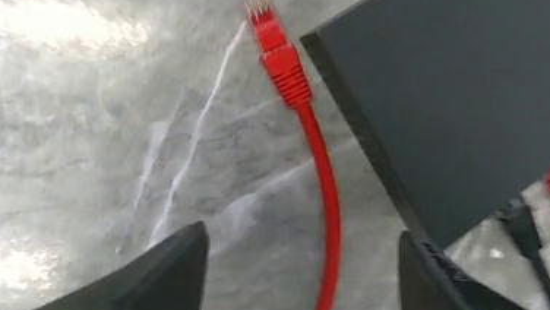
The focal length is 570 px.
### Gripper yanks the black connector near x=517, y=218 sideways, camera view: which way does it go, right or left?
left

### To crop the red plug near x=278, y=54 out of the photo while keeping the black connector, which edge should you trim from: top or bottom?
top

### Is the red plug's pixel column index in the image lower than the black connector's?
yes

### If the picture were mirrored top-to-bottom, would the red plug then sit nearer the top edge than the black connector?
no

